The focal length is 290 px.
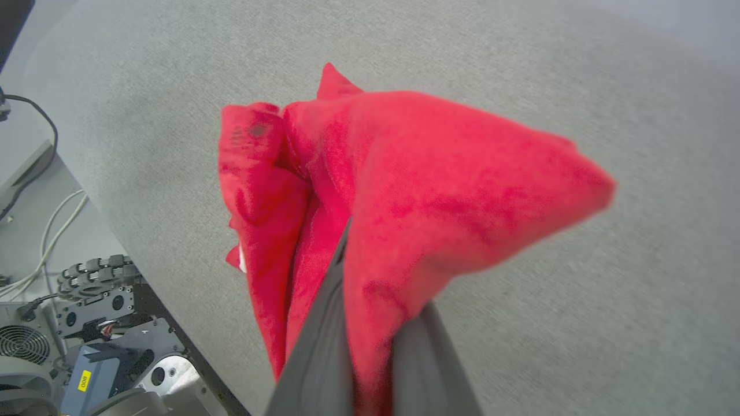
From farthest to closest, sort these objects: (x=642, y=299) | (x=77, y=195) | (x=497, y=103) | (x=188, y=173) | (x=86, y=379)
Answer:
(x=77, y=195)
(x=86, y=379)
(x=188, y=173)
(x=497, y=103)
(x=642, y=299)

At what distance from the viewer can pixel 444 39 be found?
0.27 meters

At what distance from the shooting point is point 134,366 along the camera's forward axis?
46.4 cm

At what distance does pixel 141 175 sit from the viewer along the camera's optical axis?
0.959 ft

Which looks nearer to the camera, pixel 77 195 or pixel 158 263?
pixel 158 263

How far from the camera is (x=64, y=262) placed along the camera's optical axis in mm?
699

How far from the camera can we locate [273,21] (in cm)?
31.2

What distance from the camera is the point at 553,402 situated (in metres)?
0.18

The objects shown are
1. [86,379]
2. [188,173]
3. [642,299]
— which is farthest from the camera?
[86,379]

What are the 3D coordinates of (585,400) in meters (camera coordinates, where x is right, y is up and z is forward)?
(0.143, -0.130, 0.175)

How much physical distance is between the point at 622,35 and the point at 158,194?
0.49 meters

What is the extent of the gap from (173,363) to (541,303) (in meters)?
0.55

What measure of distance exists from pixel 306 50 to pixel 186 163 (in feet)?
0.55

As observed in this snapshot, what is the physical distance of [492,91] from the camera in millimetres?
247

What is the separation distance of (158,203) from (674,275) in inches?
17.37

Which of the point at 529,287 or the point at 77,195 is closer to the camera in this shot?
the point at 529,287

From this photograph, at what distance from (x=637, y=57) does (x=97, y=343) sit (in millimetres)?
858

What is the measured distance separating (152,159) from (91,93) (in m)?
0.16

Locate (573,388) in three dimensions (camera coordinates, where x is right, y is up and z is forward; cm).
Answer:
(13.6, -12.3, 17.8)

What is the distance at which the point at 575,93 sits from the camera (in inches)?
9.40

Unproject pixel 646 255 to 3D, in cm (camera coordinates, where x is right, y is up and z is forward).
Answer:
(20.0, -3.8, 19.2)

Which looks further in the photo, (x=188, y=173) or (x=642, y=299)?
(x=188, y=173)

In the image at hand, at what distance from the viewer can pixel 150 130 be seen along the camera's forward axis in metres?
0.30
